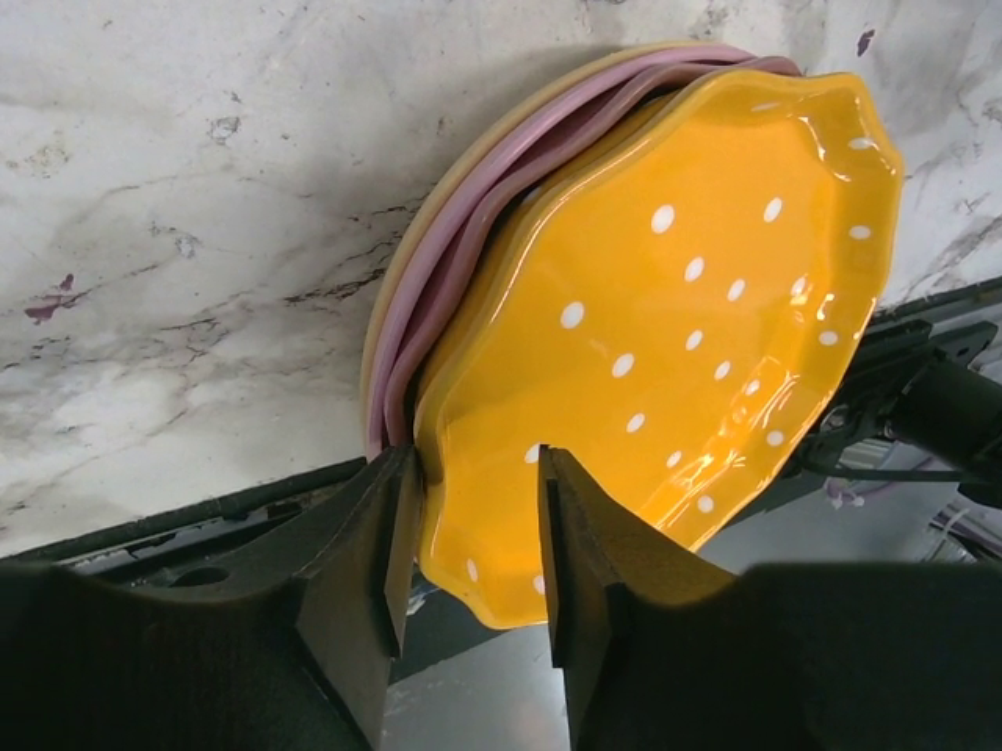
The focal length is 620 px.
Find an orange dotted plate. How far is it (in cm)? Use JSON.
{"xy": [666, 312], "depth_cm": 18.9}
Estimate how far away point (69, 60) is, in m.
0.126
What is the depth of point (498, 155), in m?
0.137
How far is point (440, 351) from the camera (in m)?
0.142
